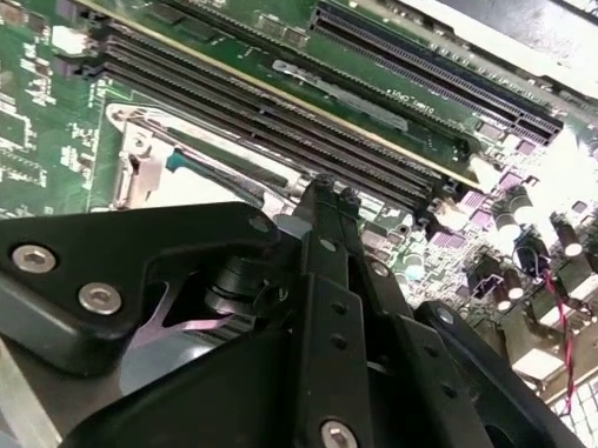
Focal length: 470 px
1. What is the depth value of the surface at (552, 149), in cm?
roughly 16.9 cm
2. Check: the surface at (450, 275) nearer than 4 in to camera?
no
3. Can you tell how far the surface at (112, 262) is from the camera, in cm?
roughly 7.9 cm
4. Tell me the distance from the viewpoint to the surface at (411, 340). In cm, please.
roughly 9.2 cm
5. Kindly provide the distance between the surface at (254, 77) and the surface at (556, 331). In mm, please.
roughly 162 mm
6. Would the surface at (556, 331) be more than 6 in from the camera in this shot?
yes
